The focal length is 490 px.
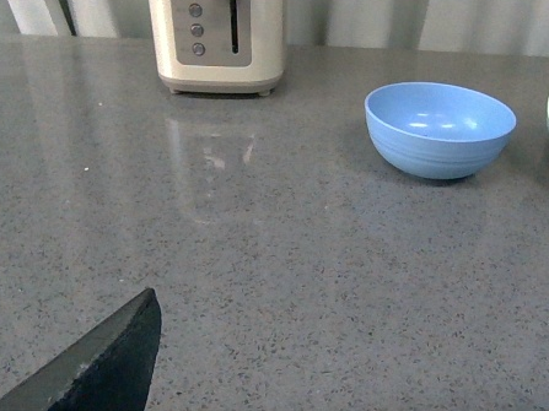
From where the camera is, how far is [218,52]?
55.5 centimetres

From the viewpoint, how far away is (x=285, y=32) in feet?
1.89

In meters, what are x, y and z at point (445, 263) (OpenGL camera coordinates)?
(0.119, -0.040, -0.334)

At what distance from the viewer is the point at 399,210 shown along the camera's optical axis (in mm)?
392

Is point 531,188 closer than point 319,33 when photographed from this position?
Yes

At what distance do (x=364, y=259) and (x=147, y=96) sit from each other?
38.8 cm

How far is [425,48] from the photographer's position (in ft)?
2.61

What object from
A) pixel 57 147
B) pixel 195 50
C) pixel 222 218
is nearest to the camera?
pixel 222 218

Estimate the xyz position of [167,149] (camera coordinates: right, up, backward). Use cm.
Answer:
(-10.4, 5.5, -49.0)

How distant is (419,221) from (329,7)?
0.51 metres

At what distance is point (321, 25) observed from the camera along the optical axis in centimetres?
80.3

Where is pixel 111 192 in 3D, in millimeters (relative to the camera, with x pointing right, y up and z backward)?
(-136, 11, -422)

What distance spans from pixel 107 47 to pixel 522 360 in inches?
29.59

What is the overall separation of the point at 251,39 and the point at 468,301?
37.7cm

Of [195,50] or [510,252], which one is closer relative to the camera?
[510,252]

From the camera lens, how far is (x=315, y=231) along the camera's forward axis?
369 millimetres

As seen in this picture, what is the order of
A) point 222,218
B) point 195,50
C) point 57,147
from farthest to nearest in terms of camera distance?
point 195,50
point 57,147
point 222,218

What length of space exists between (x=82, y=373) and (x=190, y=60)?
0.53m

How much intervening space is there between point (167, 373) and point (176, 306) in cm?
5.0

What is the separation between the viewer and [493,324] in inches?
11.21

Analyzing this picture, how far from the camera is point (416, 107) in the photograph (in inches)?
19.09

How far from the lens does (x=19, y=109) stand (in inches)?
22.67

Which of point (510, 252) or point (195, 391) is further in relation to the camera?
point (510, 252)
